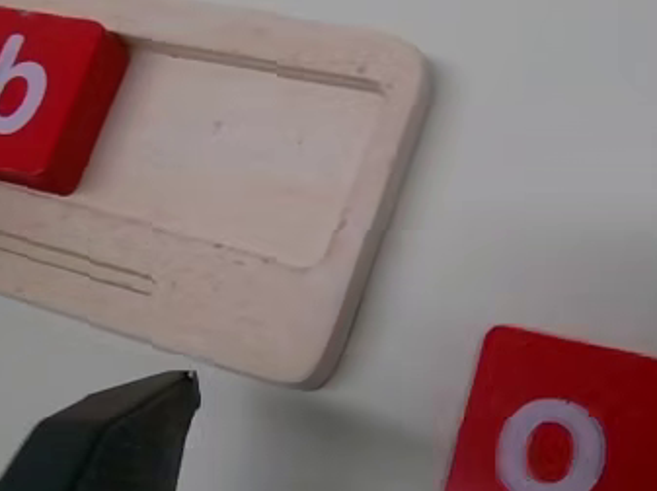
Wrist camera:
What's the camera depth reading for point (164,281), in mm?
134
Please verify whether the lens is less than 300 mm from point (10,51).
Yes
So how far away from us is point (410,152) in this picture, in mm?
133
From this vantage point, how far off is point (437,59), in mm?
138
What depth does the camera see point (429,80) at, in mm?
135
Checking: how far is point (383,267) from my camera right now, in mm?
128
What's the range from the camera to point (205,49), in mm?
147
